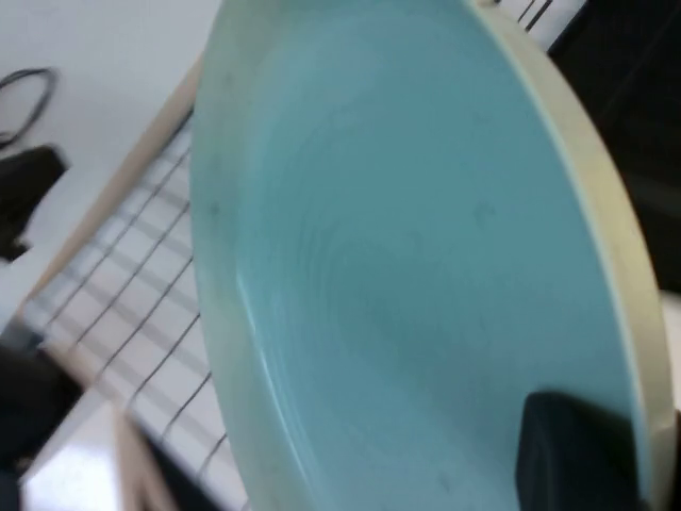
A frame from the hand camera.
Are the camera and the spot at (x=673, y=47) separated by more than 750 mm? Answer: No
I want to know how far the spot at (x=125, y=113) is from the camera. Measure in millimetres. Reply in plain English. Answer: The distance between the lens and the spot at (x=125, y=113) is 624 mm.
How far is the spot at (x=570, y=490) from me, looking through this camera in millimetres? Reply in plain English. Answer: The camera is separated from the spot at (x=570, y=490) by 81 mm.
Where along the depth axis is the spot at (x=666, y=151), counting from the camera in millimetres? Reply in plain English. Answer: From where the picture was taken, the spot at (x=666, y=151) is about 453 mm away.
